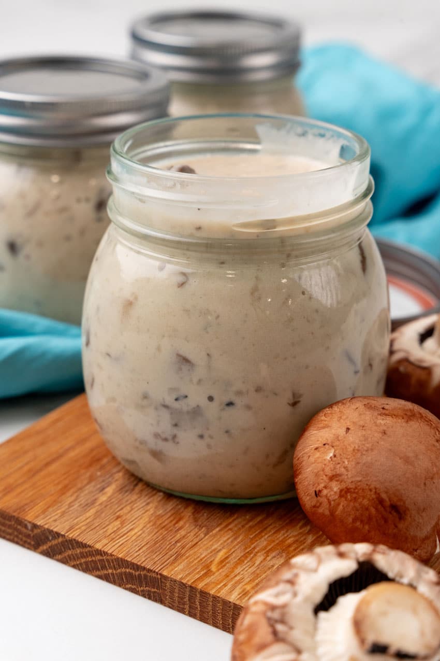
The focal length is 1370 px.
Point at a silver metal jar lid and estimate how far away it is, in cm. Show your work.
Location: (217, 45)
Endpoints: (132, 41), (298, 48)
Size in the image = √((298 − 132)² + (48 − 41)²) = 166 px
True size ≈ 8.4 cm
Distance = focal length × true size / size in the image = 1370 × 8.4 / 166 = 69.3 cm
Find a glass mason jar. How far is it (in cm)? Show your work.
Location: (230, 300)
Endpoints: (190, 495), (269, 117)
Size in the image = √((269 − 190)² + (495 − 117)²) = 386 px
True size ≈ 12.8 cm
Distance = focal length × true size / size in the image = 1370 × 12.8 / 386 = 45.4 cm
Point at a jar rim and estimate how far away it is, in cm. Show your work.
Location: (244, 190)
Endpoints: (107, 170), (369, 174)
Size in the image = √((369 − 107)² + (174 − 170)²) = 262 px
True size ≈ 8.6 cm
Distance = focal length × true size / size in the image = 1370 × 8.6 / 262 = 45.0 cm
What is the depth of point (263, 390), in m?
0.449
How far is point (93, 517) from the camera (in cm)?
47.4
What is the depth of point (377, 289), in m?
0.473
